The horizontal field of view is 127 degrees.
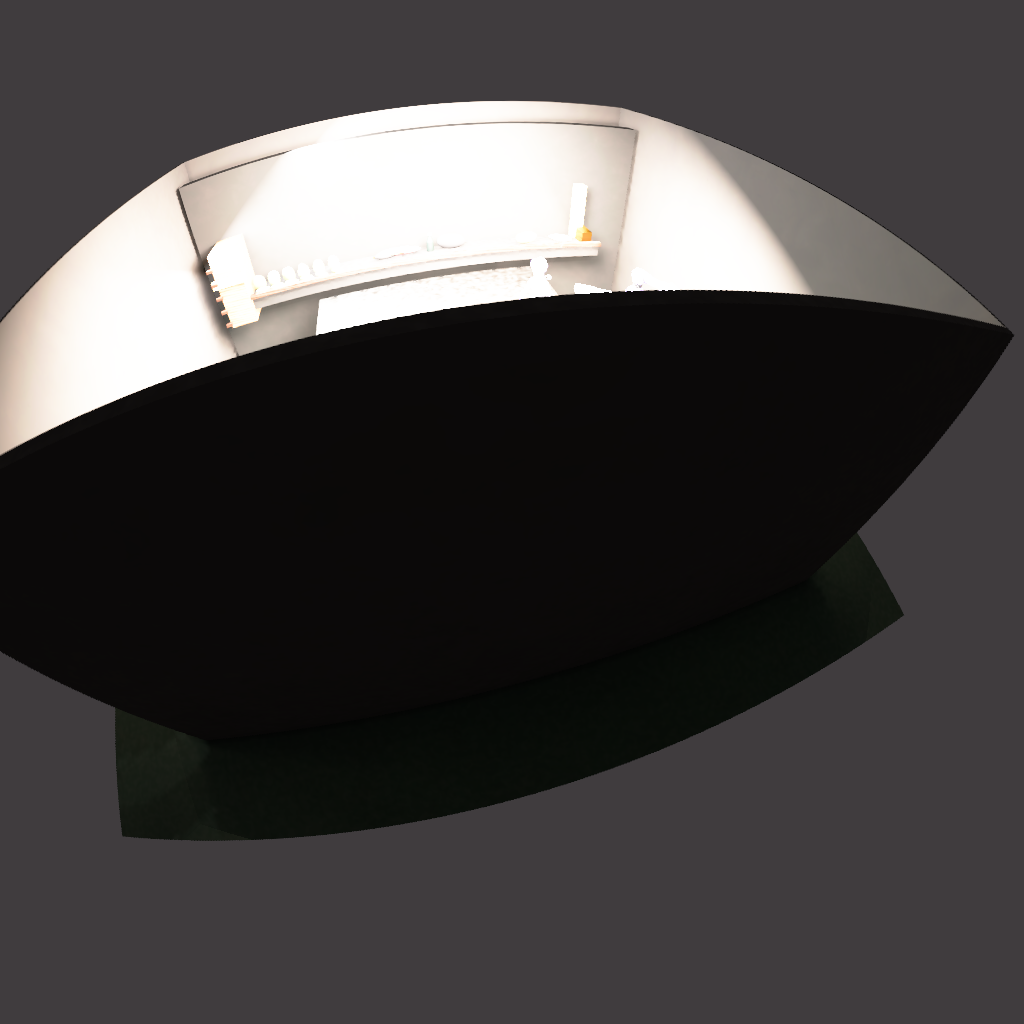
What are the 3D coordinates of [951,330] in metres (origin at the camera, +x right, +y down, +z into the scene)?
(1.449, -0.598, 0.941)

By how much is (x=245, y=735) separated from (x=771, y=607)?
11.620ft

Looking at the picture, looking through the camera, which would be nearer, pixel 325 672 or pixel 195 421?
pixel 195 421

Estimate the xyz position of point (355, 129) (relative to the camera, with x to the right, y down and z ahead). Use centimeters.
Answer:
(-139.3, -340.5, 294.8)

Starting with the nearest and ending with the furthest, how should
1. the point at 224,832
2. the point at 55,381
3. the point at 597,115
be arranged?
1. the point at 55,381
2. the point at 224,832
3. the point at 597,115

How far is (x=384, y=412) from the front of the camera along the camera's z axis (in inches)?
28.82

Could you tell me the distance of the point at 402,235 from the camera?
3612 millimetres

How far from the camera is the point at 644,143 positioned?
3.218m

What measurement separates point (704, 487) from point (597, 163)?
387.5 cm

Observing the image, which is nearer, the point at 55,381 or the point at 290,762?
the point at 55,381

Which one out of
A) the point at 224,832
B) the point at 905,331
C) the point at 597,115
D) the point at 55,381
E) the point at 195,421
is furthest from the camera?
the point at 597,115

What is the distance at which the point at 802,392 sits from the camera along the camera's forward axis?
1.010 meters

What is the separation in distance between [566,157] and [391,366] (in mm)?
4081

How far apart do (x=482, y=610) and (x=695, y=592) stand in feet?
3.824

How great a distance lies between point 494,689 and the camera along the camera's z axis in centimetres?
252.9

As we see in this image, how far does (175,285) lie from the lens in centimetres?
266.8

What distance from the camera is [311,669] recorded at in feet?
5.146

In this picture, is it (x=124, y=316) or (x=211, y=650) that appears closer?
(x=211, y=650)

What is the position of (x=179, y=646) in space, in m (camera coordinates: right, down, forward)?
(-1.066, 0.431, 1.170)

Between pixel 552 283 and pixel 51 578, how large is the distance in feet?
15.821

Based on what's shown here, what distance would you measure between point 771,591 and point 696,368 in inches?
99.18

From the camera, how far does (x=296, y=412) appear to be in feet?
2.205

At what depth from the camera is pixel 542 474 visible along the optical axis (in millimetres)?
995
